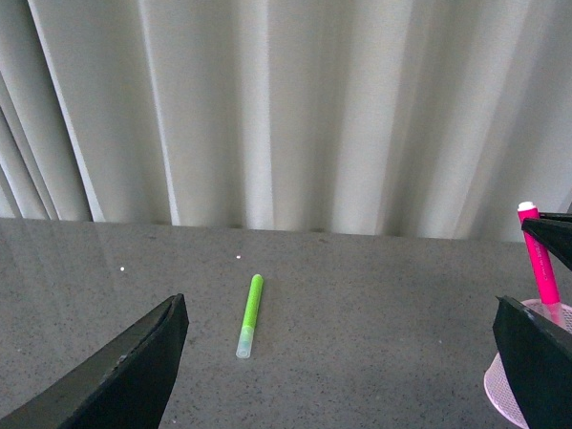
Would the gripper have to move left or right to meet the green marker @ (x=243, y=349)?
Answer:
left
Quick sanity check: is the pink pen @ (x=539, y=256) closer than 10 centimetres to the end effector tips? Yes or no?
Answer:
no
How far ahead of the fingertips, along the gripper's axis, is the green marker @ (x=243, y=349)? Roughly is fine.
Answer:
23 centimetres
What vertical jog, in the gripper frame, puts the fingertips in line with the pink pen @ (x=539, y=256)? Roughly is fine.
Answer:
down by 10 centimetres
